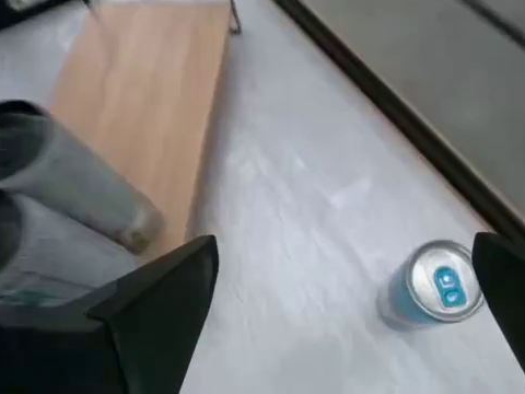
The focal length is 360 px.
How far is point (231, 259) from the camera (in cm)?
37.4
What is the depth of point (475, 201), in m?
0.384
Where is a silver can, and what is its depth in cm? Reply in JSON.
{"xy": [430, 294], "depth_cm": 22.9}
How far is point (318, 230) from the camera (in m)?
0.386
